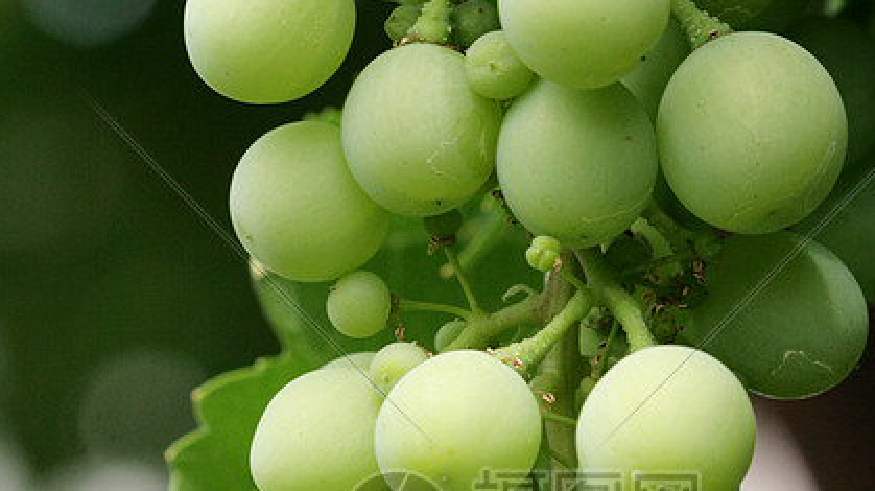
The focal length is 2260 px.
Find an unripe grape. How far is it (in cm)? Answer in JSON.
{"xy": [750, 132], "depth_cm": 17.9}
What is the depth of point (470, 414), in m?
0.175
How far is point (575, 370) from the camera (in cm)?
19.4
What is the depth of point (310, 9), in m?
0.191
